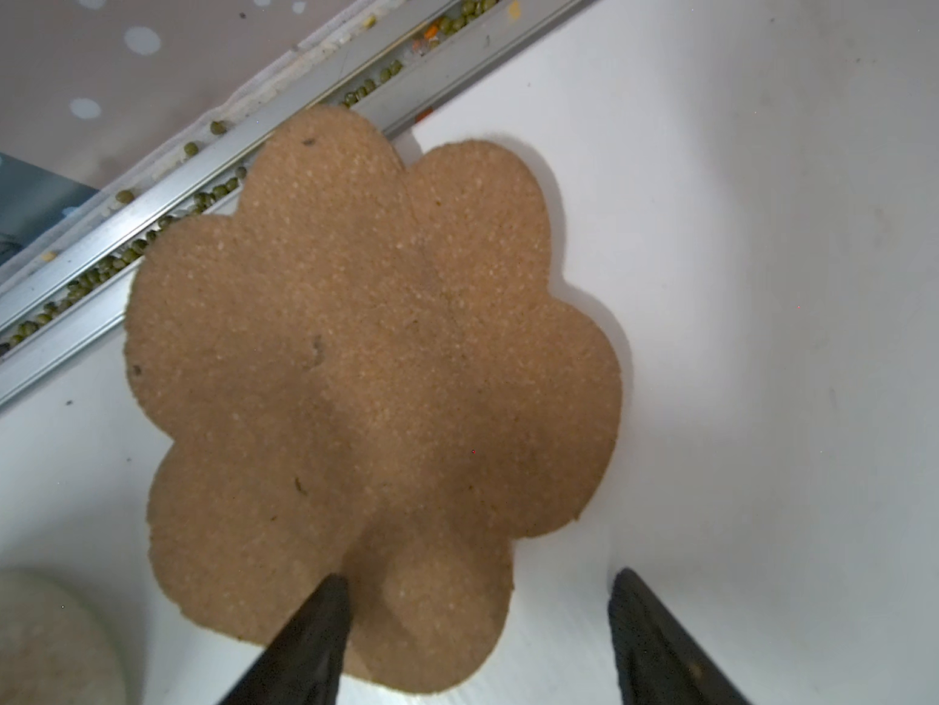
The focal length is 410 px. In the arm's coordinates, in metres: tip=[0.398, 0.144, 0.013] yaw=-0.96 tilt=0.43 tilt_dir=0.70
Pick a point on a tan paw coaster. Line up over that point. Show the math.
Tan paw coaster: at (370, 346)
Spot straight below the gripper: (474, 586)
Error right in the image: about -0.024 m
Error up in the image: about 0.052 m
Image right, in the arm's axes = (cos(yaw), sin(yaw)) = (cos(-0.96), sin(-0.96)) = (0.574, -0.819)
Image up, in the arm's axes = (-sin(yaw), cos(yaw)) = (0.819, 0.574)
Move = error right * image right + error up * image up = -0.024 * (0.574, -0.819) + 0.052 * (0.819, 0.574) = (0.029, 0.050) m
Goal = tip + move = (0.398, 0.144) + (0.029, 0.050) = (0.427, 0.194) m
Length of the move = sqrt(0.029^2 + 0.050^2) = 0.058 m
Lined up before moving (within 0.02 m)? 0.058 >= 0.02, so no
